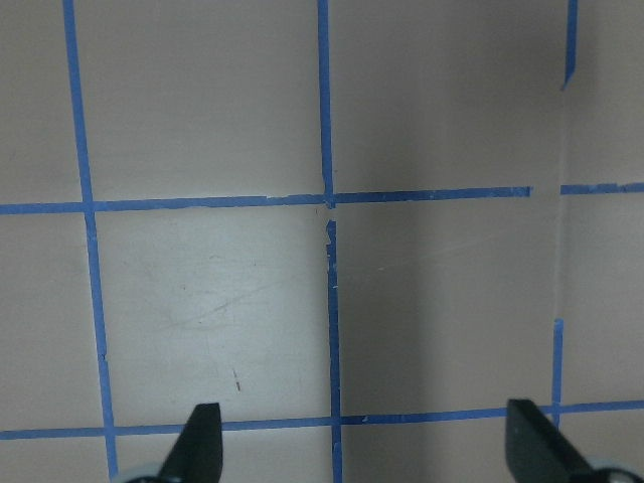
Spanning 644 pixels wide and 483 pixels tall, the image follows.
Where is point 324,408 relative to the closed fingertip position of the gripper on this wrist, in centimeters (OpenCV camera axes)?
(-1.3, 11.9, 33.9)

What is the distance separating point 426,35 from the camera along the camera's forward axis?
1.479ft

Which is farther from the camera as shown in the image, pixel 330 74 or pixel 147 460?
pixel 147 460

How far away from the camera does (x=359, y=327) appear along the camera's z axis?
48.9 cm

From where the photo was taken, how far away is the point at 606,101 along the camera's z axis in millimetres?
465

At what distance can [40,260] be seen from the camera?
468 mm

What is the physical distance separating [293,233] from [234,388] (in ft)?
0.58

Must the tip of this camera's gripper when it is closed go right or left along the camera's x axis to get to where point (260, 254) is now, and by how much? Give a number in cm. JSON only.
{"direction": "left", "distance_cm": 7.8}

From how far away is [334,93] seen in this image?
456 mm

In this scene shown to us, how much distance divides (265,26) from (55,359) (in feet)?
1.30

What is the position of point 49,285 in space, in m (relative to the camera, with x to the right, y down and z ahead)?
(-0.278, 0.042, 0.472)

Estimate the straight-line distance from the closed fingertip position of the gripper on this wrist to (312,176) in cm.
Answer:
33.1

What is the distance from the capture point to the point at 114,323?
1.573 ft

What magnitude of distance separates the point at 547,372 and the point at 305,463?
0.918 feet

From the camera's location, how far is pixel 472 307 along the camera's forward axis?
1.605ft

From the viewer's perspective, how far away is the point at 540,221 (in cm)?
47.9

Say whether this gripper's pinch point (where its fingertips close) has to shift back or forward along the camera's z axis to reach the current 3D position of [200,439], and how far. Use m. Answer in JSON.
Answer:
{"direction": "back", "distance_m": 0.037}

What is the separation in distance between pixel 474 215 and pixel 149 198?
32.7 centimetres

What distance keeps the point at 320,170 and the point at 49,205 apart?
0.27m

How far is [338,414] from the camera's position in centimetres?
50.1

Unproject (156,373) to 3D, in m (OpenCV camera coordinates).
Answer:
(-0.176, 0.137, 0.488)

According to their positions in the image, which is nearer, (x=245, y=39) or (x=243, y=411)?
(x=245, y=39)

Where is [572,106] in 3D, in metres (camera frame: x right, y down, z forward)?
(0.246, -0.137, 0.464)

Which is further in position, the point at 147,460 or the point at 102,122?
the point at 147,460

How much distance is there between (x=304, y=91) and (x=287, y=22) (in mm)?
65
